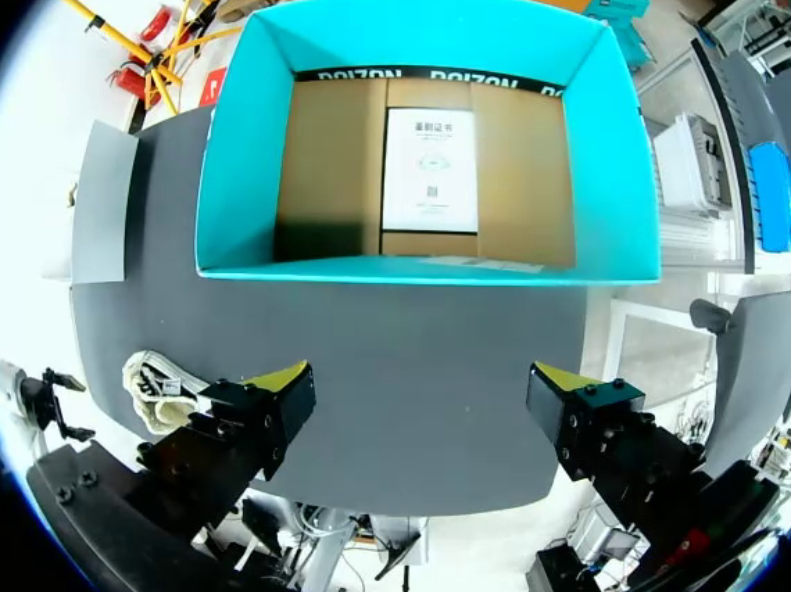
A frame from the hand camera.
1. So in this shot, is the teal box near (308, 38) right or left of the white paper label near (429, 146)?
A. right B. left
B
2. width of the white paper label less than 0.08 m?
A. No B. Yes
A
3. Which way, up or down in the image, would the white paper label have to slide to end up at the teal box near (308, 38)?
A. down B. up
B
